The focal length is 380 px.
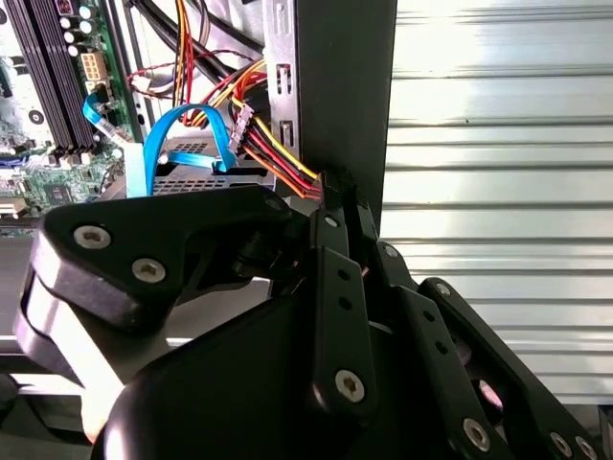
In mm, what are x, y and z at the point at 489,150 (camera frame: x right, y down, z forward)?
(167, -70, 340)

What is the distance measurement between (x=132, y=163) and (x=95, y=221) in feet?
0.24

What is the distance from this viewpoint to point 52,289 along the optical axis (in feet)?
0.22

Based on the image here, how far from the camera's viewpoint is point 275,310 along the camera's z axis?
0.277 feet

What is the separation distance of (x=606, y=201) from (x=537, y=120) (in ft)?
0.38

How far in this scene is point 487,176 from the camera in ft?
1.16

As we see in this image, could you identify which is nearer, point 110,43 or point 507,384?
point 507,384

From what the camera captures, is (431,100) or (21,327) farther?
(431,100)

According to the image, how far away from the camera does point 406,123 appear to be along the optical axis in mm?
330

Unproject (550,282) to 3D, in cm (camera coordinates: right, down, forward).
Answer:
(26.7, 5.9, 41.0)

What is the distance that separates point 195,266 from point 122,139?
0.719ft

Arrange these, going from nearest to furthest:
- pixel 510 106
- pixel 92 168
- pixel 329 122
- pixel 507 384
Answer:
pixel 507 384 < pixel 329 122 < pixel 510 106 < pixel 92 168

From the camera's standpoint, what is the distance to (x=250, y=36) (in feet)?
0.97

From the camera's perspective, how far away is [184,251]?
81 millimetres

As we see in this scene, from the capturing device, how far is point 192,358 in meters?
0.06

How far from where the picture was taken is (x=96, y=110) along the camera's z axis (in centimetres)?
27.2

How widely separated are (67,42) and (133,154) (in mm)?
212

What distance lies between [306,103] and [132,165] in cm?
7.3

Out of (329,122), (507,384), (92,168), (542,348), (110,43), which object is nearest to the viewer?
(507,384)

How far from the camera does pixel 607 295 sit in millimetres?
414

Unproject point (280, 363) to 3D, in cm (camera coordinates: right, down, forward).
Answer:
(-0.5, 2.6, 7.2)

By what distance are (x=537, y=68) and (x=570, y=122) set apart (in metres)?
0.06
